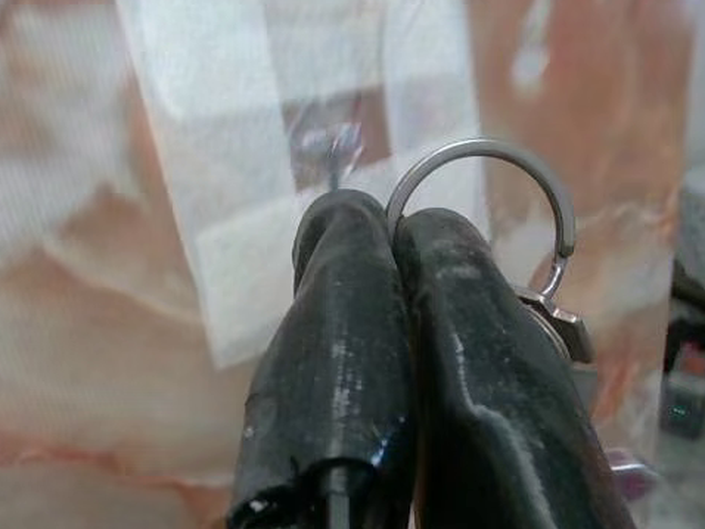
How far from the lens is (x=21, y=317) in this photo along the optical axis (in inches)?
5.41

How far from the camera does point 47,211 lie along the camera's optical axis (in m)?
0.13

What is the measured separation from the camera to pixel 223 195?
0.15 metres

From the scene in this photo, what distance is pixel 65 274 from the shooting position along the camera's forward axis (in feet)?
0.46

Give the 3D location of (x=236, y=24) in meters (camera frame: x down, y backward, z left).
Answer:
(-0.057, -0.141, 0.028)

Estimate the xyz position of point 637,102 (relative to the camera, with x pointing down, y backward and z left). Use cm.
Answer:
(-6.0, -21.8, -10.6)

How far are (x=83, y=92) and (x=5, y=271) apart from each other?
0.143 ft

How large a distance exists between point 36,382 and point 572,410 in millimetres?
128

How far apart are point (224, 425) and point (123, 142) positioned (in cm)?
8.4

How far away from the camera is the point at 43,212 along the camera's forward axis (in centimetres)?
13.3

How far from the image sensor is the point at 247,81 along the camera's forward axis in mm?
146

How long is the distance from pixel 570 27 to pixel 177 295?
0.15 meters

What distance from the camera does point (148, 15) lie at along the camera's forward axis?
0.430 ft

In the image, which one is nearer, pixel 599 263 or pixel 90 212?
pixel 90 212

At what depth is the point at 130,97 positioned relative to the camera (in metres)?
0.13

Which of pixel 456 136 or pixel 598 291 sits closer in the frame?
pixel 456 136

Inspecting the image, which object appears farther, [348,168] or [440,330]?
[348,168]

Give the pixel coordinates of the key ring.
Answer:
(487, 192)
